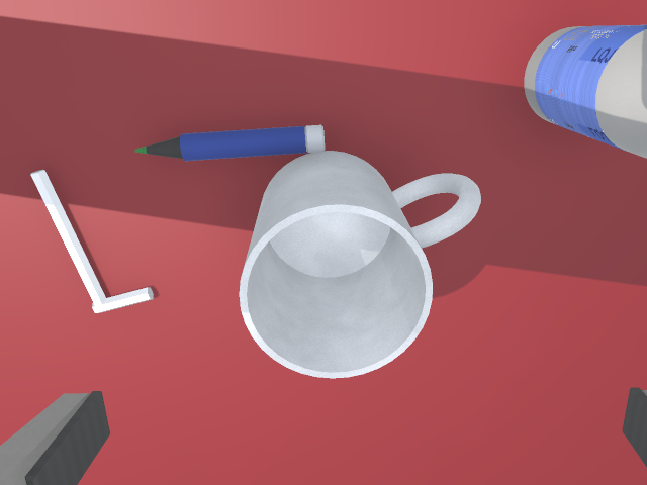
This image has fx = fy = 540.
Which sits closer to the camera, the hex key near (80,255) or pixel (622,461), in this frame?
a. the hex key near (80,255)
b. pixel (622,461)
a. the hex key near (80,255)
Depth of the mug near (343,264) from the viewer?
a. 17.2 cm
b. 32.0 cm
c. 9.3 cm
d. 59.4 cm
b. 32.0 cm
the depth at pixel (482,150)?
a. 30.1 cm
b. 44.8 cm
a. 30.1 cm
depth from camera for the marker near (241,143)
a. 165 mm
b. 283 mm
b. 283 mm
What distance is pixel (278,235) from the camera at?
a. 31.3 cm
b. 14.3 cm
a. 31.3 cm
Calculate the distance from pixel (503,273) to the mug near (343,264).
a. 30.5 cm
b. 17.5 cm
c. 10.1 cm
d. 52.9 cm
c. 10.1 cm
